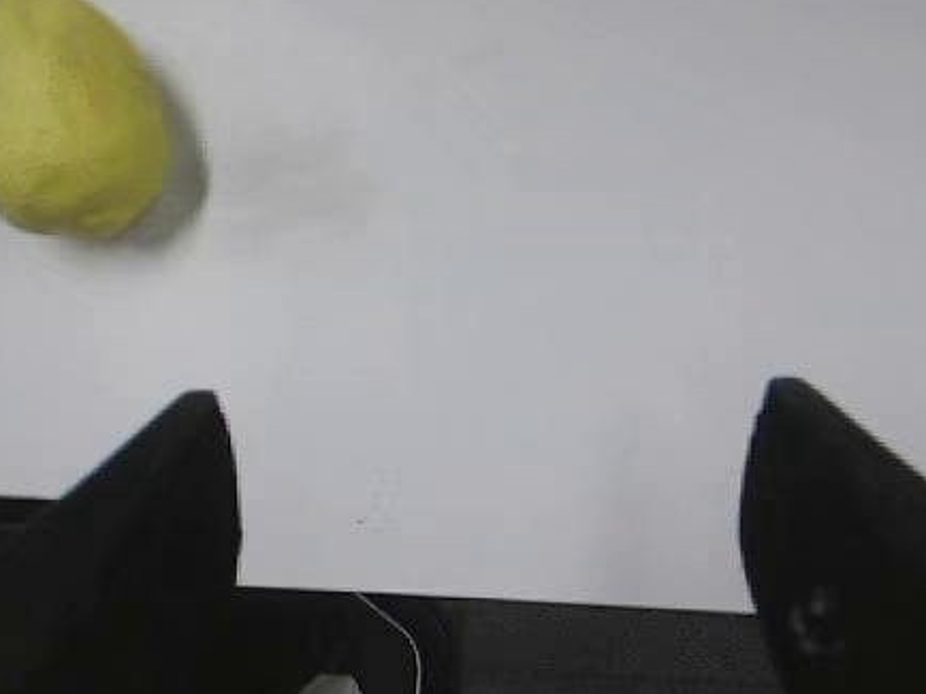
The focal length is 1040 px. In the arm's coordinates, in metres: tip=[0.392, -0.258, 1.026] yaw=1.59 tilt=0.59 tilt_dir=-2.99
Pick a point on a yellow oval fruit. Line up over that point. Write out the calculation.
Yellow oval fruit: pixel (56, 107)
Going straight down, the gripper lands at: (547, 437)
Error right in the image ≈ -0.144 m
Error up in the image ≈ 0.101 m
Image right, in the arm's axes = (cos(yaw), sin(yaw)) = (cos(1.59), sin(1.59)) = (-0.019, 1.000)
Image up, in the arm's axes = (-sin(yaw), cos(yaw)) = (-1.000, -0.019)
Move = error right × image right + error up × image up = -0.144 × (-0.019, 1.000) + 0.101 × (-1.000, -0.019) = (-0.098, -0.146) m
Target = tip + move = (0.392, -0.258) + (-0.098, -0.146) = (0.294, -0.404) m
Distance to move = √((-0.098)² + (-0.146)²) = 0.176 m
Lined up before the move (within 0.02 m)? 0.176 ≥ 0.02, so no
